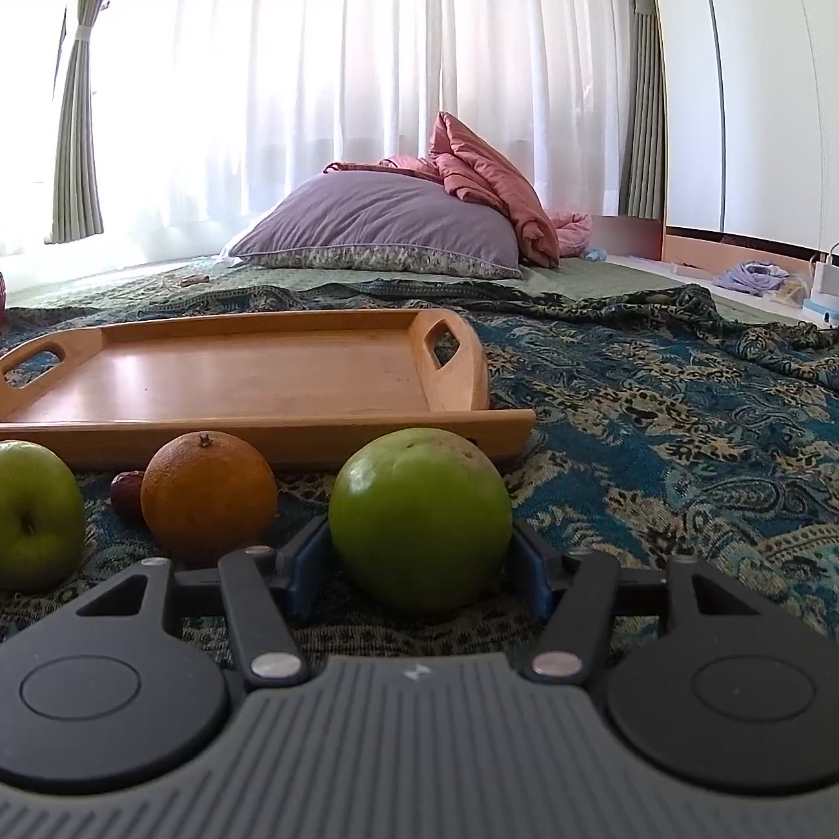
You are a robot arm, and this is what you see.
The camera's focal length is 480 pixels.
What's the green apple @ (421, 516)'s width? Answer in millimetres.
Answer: 47 mm.
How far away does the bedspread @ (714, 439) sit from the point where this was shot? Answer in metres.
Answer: 0.243 m.
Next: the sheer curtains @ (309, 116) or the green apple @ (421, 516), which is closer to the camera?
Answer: The green apple.
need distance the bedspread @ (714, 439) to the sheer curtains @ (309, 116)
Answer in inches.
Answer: 67.3 in.
